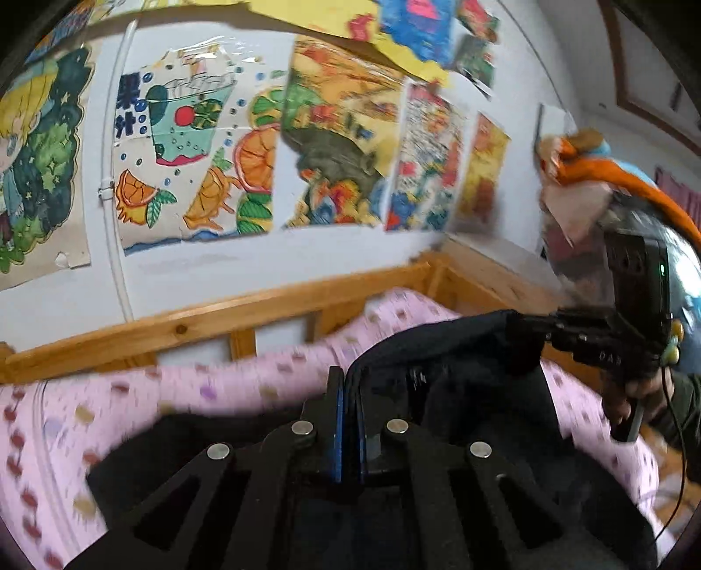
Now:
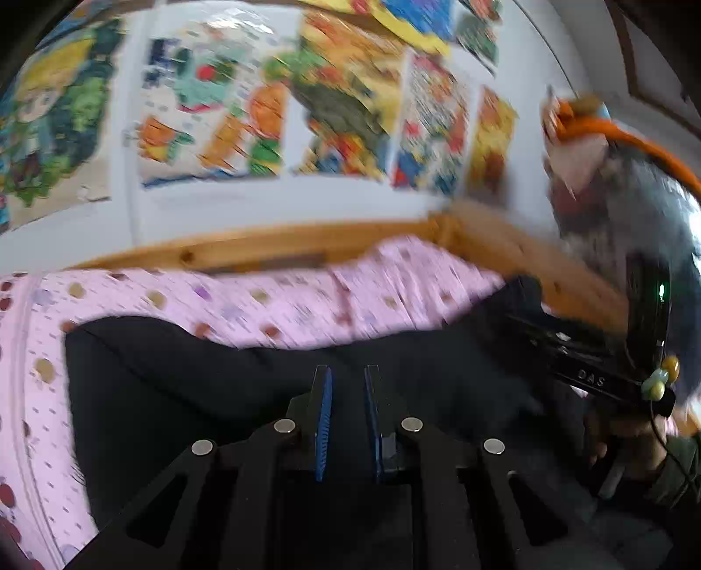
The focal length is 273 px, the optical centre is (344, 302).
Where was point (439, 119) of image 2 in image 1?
[434, 154]
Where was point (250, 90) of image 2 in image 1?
[236, 135]
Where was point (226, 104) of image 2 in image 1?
[209, 154]
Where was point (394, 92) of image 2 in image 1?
[390, 129]
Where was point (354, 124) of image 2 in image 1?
[348, 170]
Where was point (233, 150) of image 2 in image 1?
[219, 207]
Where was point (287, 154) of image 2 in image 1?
[276, 208]
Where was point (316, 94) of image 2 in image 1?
[308, 138]
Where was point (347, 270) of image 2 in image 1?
[344, 343]
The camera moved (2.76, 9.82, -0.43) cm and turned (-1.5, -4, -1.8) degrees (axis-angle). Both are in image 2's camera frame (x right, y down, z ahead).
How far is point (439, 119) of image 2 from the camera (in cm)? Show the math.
Same point in image 1: (434, 154)
Lens distortion: too large to triangulate
Depth ≈ 54.9 cm
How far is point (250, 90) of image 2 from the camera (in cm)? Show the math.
Same point in image 1: (236, 135)
Lens distortion: too large to triangulate
Depth ≈ 33.1 cm
